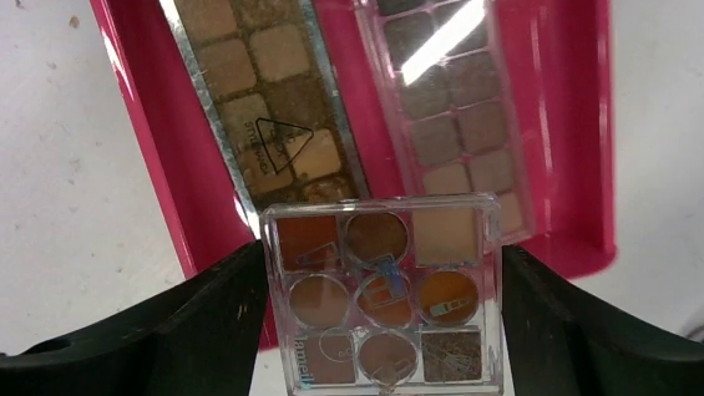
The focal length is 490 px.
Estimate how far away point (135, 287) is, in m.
0.252
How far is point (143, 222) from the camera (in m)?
0.250
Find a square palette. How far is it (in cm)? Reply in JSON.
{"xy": [386, 285], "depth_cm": 14.1}
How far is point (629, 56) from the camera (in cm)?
27.6
